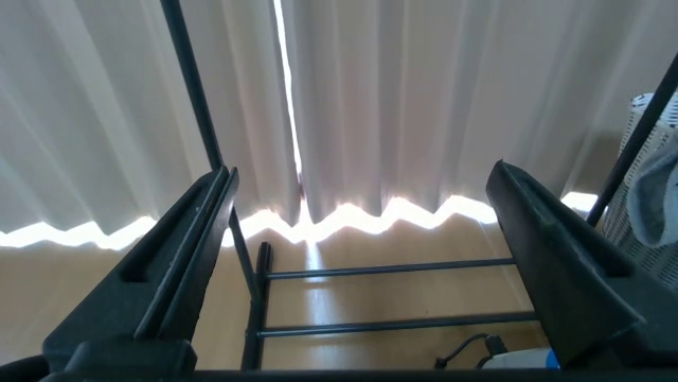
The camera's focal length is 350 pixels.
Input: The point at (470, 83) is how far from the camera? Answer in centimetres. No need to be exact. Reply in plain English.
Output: Depth: 82 cm.
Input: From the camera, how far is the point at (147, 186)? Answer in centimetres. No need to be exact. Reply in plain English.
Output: The depth is 100 cm.
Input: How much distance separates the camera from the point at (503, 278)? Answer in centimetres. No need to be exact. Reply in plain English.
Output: Depth: 90 cm.
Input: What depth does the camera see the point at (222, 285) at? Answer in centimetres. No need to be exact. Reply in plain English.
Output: 93 cm or so.
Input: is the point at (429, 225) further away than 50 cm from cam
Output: yes
